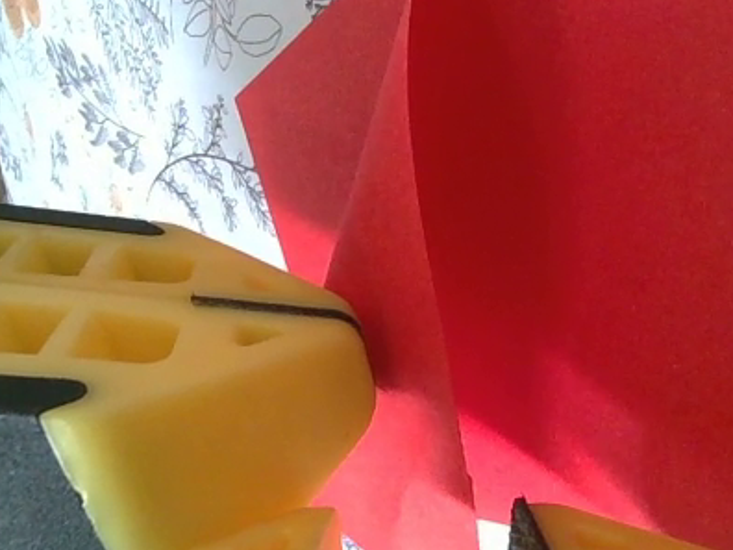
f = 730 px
What's the distance to the sheet at x=713, y=149 from the camera position? A rough figure will do. Say it as you would aloud.

Three inches

please estimate depth for the point at x=178, y=84
A rough figure will do. Say it as you would aloud.

Eight inches

Which is further off, the point at x=608, y=412 or the point at x=4, y=45?

The point at x=4, y=45

Would you say the point at x=524, y=521 sits under 4.7 inches away from the camera?

Yep

Which sits closer to the camera, the point at x=228, y=199 or the point at x=182, y=473, in this frame?

The point at x=182, y=473

From where this photo was taken, how far away is the point at x=709, y=515? A rough figure will do. Say it as you would aloud.

Three inches

The sheet at x=713, y=149 from the point at x=524, y=521, distance? A rough figure will do. Say it as you would aloud.

Two inches

